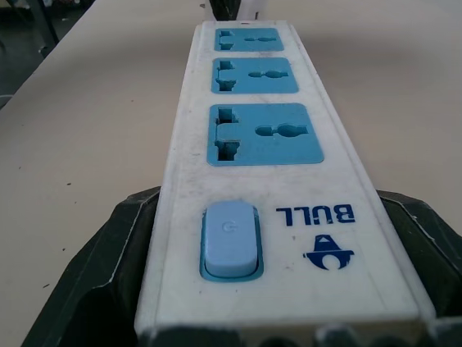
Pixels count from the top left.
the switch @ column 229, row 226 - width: 0.011m
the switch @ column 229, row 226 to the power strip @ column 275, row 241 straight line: 0.010m
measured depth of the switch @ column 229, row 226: 0.067m
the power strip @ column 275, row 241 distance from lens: 0.068m
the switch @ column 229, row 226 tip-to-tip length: 0.016m
